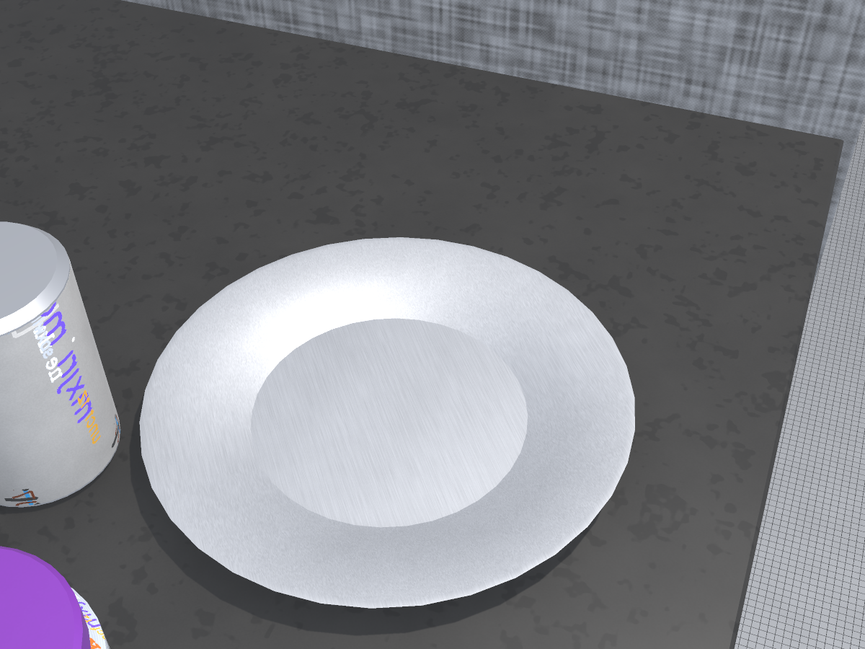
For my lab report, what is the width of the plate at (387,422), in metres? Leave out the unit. 0.226
